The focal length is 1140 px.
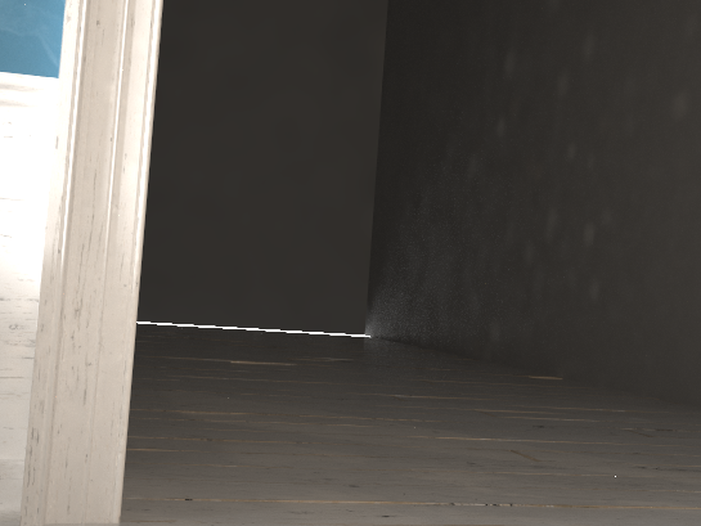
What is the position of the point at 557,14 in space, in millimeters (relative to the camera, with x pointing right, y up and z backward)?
(982, 1177, -5355)

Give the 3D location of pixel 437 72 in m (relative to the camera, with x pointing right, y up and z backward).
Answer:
(0.53, 1.16, -6.89)

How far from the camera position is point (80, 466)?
5.04 ft

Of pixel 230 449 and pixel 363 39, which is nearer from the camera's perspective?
pixel 230 449

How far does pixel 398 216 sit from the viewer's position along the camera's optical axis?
7421mm

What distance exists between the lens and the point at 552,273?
17.2 feet

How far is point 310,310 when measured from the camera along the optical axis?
7855 millimetres

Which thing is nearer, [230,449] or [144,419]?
[230,449]

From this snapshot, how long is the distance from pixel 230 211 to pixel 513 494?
584 centimetres

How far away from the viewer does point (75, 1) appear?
151 cm

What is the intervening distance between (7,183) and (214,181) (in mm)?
6159

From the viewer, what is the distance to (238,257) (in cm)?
771

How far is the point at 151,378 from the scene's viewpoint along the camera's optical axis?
11.9 feet

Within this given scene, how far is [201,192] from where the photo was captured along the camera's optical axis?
7638 mm

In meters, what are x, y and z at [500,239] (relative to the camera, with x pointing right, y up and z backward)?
(0.77, 0.12, -5.81)

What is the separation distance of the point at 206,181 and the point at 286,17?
1.28 metres

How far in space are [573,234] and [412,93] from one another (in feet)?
8.31

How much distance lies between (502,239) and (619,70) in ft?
4.27

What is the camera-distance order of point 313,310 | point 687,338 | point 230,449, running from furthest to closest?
point 313,310 → point 687,338 → point 230,449

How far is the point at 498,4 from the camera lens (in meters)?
6.05

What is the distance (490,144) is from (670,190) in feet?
5.91

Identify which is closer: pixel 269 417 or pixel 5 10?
pixel 5 10

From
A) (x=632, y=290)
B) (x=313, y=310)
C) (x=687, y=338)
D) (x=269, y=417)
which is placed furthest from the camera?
(x=313, y=310)
